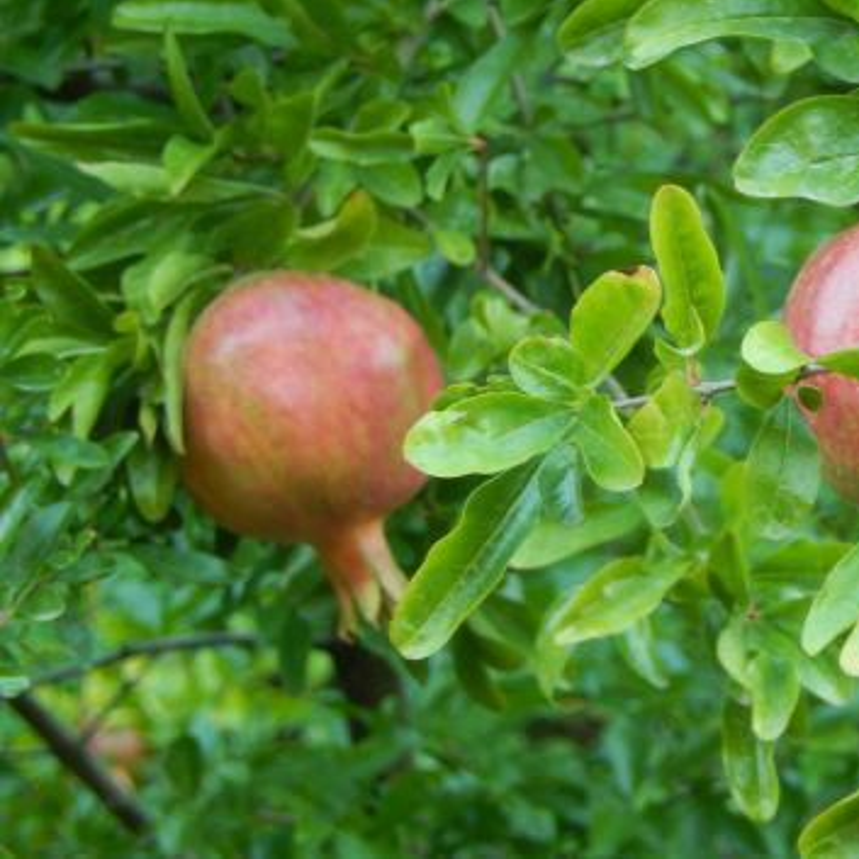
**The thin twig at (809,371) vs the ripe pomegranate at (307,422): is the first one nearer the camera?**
Yes

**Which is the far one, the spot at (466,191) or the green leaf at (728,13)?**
spot at (466,191)

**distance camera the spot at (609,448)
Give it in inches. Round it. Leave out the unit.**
34

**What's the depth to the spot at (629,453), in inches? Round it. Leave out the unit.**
34

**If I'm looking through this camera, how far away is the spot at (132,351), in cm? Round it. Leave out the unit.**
107

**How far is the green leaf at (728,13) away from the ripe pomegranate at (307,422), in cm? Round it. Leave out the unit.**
20

